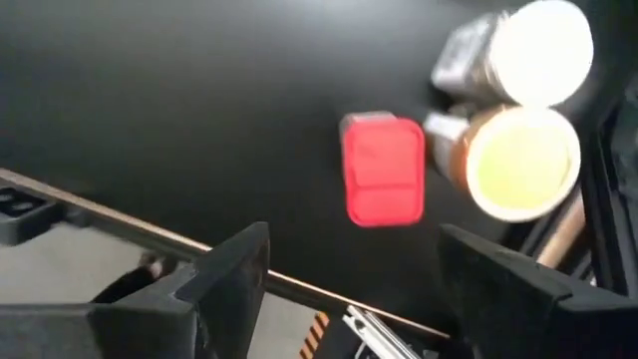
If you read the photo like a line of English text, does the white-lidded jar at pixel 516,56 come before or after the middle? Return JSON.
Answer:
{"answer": "after"}
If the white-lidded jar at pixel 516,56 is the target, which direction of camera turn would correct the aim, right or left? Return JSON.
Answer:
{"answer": "right"}
